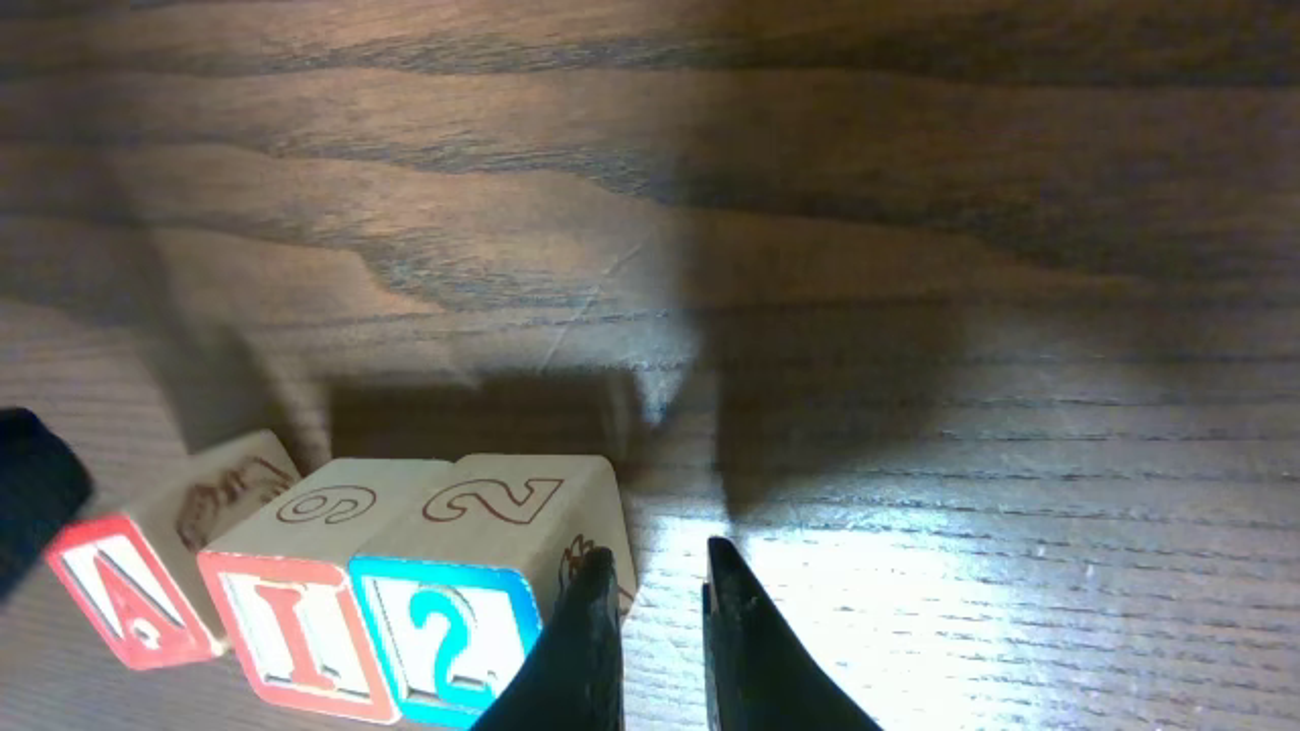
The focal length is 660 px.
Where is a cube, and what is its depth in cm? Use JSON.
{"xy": [462, 575], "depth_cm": 8.5}
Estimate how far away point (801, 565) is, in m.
0.103
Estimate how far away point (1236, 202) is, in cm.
7.1
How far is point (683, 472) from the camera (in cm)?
10.4
